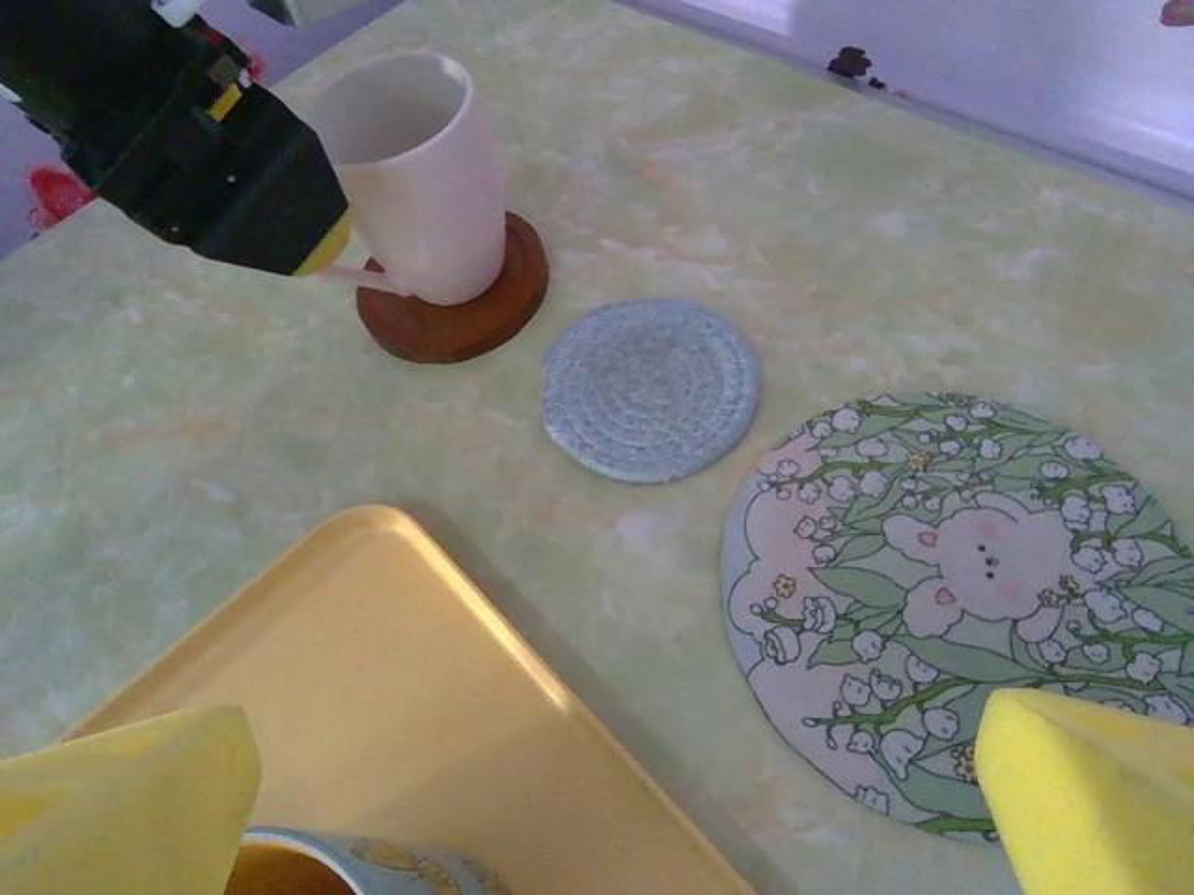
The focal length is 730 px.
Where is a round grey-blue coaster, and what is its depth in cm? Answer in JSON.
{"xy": [653, 381], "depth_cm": 35.0}
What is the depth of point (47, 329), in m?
0.452
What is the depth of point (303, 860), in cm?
19.3
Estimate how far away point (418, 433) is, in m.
0.364
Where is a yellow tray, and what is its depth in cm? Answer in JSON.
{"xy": [407, 718], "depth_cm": 28.8}
